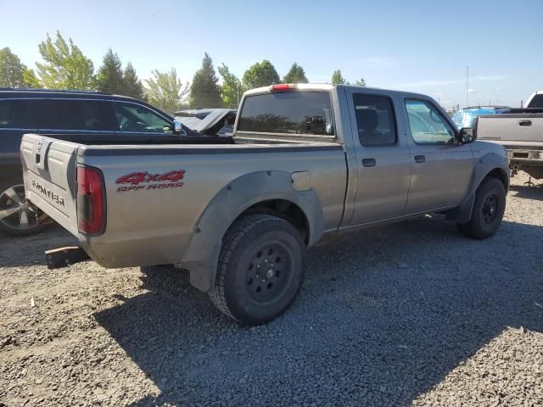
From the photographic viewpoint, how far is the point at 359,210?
388 centimetres

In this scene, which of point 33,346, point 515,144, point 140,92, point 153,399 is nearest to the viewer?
point 153,399

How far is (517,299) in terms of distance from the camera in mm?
3635

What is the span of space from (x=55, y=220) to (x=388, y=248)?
3673mm

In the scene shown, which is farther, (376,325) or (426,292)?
(426,292)

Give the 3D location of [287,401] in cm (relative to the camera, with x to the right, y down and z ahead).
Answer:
(9, 114, 232)

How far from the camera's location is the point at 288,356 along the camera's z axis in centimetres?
275

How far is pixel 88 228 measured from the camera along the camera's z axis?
2385 mm

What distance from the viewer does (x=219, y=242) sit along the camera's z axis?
283cm

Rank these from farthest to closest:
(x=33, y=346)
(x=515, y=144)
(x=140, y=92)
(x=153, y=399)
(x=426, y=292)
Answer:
(x=140, y=92)
(x=515, y=144)
(x=426, y=292)
(x=33, y=346)
(x=153, y=399)

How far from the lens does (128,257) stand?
8.51 feet

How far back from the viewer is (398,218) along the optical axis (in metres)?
4.38

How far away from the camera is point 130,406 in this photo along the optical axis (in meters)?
2.26

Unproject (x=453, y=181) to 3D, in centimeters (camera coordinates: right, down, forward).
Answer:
(217, -27, 481)

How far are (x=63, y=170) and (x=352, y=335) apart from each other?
7.57ft

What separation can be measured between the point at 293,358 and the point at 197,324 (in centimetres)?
85

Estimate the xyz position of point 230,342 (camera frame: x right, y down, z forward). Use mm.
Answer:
(-298, 1010, 2918)

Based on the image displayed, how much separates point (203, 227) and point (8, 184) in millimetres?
3561

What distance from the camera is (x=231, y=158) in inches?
112

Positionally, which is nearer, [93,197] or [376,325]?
[93,197]

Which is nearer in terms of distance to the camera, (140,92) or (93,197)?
(93,197)

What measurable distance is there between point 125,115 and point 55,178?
139 inches

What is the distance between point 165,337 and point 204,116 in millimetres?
10157
